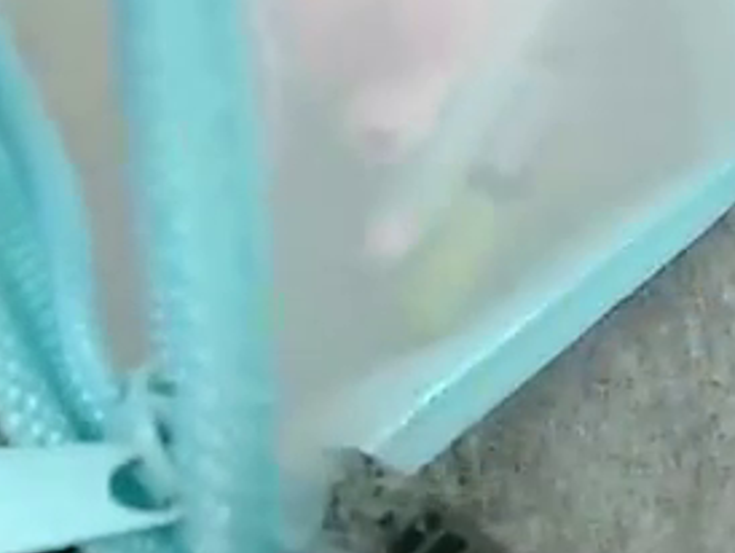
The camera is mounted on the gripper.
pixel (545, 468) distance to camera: 23.9 centimetres
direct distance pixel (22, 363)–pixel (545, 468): 16.0 centimetres
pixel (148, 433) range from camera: 9.5 centimetres
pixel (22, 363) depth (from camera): 9.5 centimetres
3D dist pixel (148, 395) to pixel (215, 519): 1.1 centimetres
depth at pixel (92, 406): 9.6 centimetres
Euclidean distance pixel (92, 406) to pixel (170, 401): 0.7 centimetres
